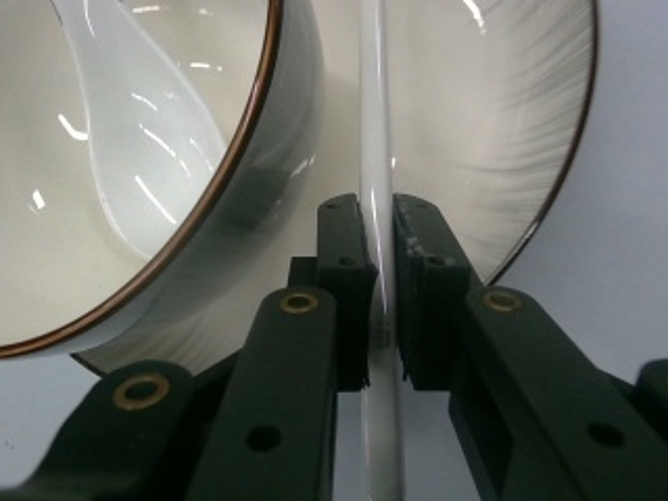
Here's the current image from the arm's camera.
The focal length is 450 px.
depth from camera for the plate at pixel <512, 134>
About 11.4 centimeters
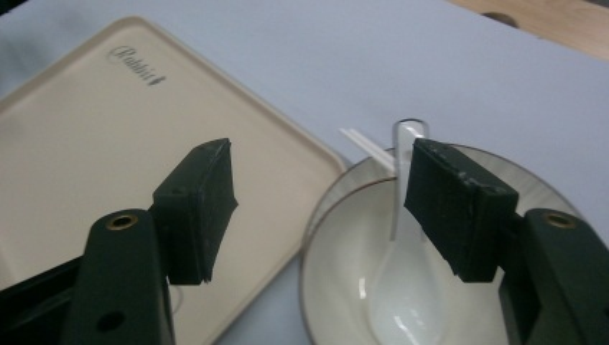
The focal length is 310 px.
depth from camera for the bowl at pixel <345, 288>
About 19.1 centimeters
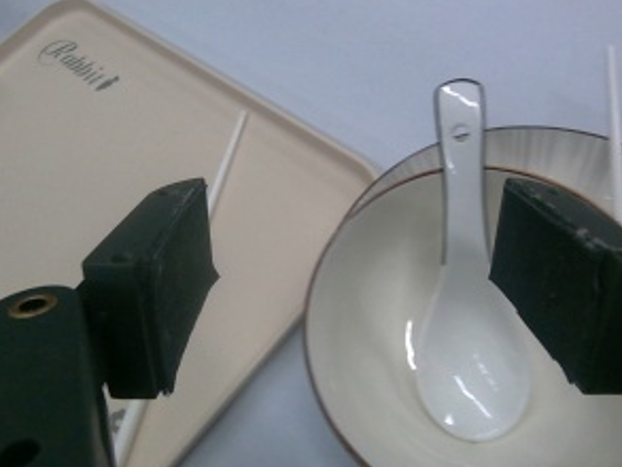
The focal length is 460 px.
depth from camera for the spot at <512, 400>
About 17.3 centimeters
